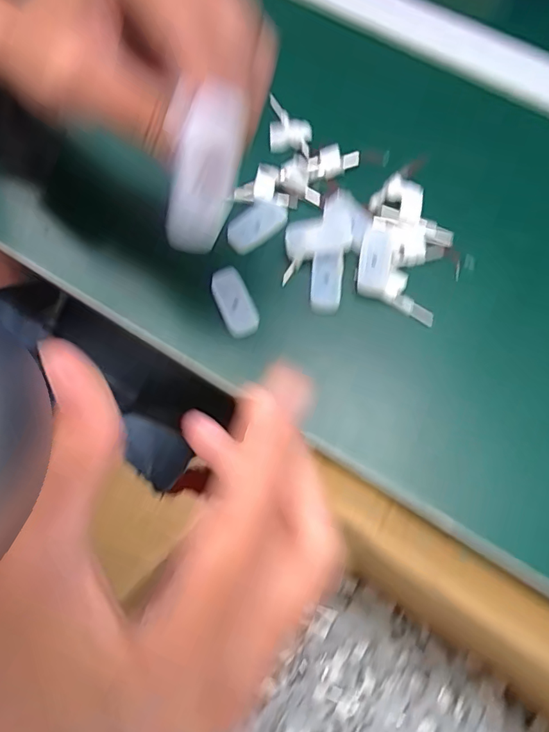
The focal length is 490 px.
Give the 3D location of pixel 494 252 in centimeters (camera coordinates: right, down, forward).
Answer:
(26.3, -13.5, 59.0)

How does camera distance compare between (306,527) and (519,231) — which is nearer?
(306,527)

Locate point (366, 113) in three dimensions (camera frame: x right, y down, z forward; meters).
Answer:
(0.097, -0.268, 0.523)

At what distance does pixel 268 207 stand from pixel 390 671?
0.61 meters

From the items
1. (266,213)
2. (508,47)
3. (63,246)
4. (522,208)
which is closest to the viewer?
(266,213)

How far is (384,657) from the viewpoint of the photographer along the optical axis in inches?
25.60

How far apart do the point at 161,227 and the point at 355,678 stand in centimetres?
60.1

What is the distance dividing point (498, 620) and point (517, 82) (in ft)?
1.44

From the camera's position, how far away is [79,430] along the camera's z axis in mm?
143

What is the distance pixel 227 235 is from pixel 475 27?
1.008 ft

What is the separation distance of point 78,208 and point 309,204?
172mm

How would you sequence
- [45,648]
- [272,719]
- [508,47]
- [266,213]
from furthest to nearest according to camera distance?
[272,719] → [508,47] → [266,213] → [45,648]

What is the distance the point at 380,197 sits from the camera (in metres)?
0.35

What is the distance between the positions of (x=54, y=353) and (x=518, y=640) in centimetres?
27.7

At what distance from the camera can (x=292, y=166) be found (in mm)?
349

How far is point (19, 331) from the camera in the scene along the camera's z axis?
0.49 metres

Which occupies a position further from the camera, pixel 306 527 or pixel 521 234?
pixel 521 234

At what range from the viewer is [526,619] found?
0.924 feet

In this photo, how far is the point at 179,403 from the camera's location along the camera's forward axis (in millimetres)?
520

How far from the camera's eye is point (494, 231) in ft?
1.85

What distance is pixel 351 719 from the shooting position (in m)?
0.61

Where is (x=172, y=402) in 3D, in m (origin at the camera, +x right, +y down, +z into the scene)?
(-0.107, 0.038, 0.522)

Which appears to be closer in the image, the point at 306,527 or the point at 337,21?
the point at 306,527
